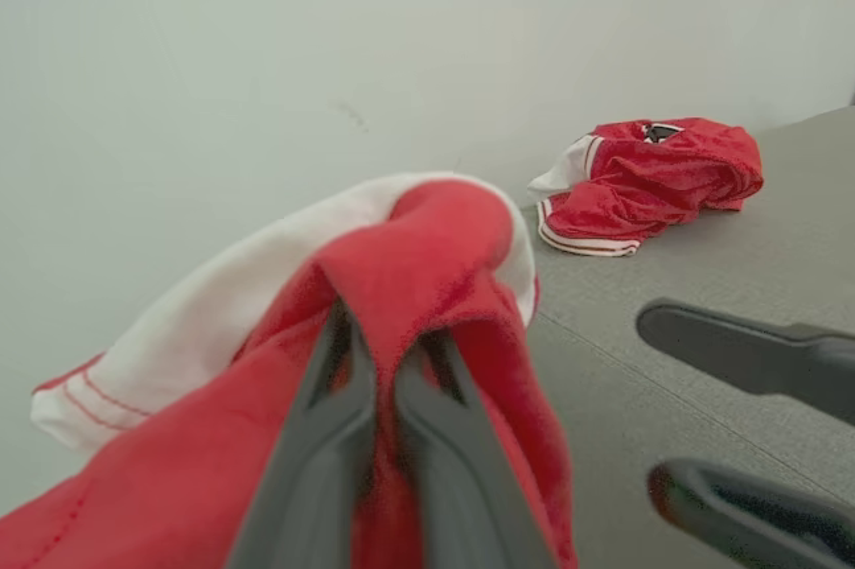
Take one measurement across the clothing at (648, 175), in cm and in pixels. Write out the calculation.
Physical size ≈ 18.9 cm
Opposite edges: (540, 220), (750, 134)
Size in pixels = √((750 − 540)² + (220 − 134)²) = 227 px
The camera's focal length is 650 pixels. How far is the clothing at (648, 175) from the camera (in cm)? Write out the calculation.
Depth = focal length × physical size ÷ size in pixels = 650 × 18.9 ÷ 227 = 54.1 cm
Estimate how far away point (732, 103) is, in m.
1.15
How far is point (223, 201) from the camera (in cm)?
63.9
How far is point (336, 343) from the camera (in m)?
0.09
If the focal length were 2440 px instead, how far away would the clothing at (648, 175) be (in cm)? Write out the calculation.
Depth = focal length × physical size ÷ size in pixels = 2440 × 18.9 ÷ 227 = 203.2 cm
